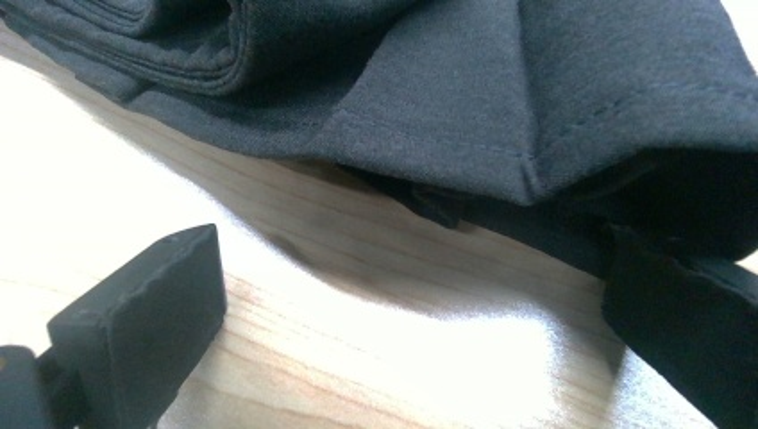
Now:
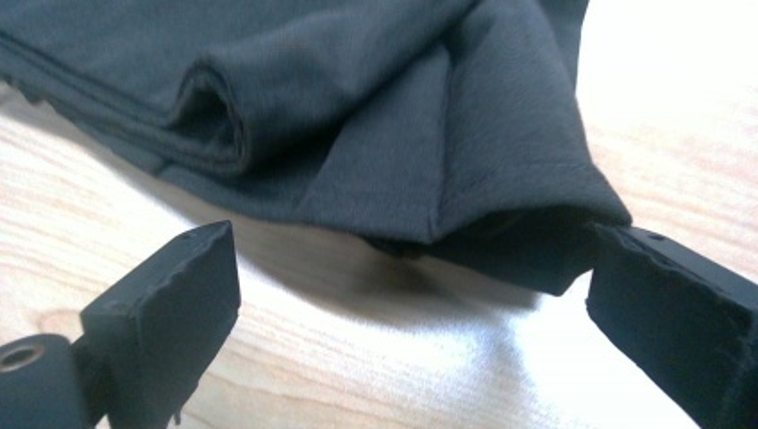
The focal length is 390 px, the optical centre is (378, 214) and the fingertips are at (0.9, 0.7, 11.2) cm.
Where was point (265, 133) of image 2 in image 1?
[275, 34]
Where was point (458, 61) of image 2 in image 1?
out of view
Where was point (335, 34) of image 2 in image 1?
out of view
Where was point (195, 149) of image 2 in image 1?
[176, 59]
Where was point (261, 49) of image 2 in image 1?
out of view
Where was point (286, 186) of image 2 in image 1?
[302, 110]
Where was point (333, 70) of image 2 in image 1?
out of view
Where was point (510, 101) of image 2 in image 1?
[653, 0]
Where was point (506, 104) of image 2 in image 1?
[648, 3]
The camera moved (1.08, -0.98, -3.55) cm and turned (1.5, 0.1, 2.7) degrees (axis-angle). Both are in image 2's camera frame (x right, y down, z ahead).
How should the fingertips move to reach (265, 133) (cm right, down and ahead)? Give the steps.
Same point in image 1: (275, 34)
Lens distortion: small
With the camera's turn undone = (275, 34) rotated by (-1.5, -0.1, -2.7) degrees = (267, 51)
Parallax in y = 51 - 133 = -82 px
Pixels from centre = 51 - 214 = -163 px
Depth = (focal length * move down - pixels from centre * move ahead) / parallax = (390 * (-0.98) - (-163) * (-3.55)) / (-82) = (-382.2 - 578.65) / (-82) = -960.85 / (-82) = 11.7 cm
Right of the camera = (x - centre x) * depth / focal length = (265 - 378) * 11.7 / 390 = -3.4 cm
Down from the camera = (y - centre y) * depth / focal length = (133 - 214) * 11.7 / 390 = -2.4 cm
From the fingertips = (right, down, depth) - fingertips = (-3.4, -2.4, 11.7) - (0.9, 0.7, 11.2) = (-4.3, -3.1, 0.5) cm
Would closing now pinch that exact spot? no
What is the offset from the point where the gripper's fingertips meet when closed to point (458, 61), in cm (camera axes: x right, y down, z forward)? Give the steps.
Same point in image 1: out of view, so can't triangulate
Estimated depth ~ 14.3 cm
Right of the camera = (x - centre x) * depth / focal length = (458 - 378) * 14.3 / 390 = 2.9 cm
Down from the camera = (y - centre y) * depth / focal length = (61 - 214) * 14.3 / 390 = -5.6 cm
From the fingertips = (right, down, depth) - fingertips = (2.9, -5.6, 14.3) - (0.9, 0.7, 11.2) = (2.0, -6.3, 3.1) cm
Would closing now pinch that exact spot? no
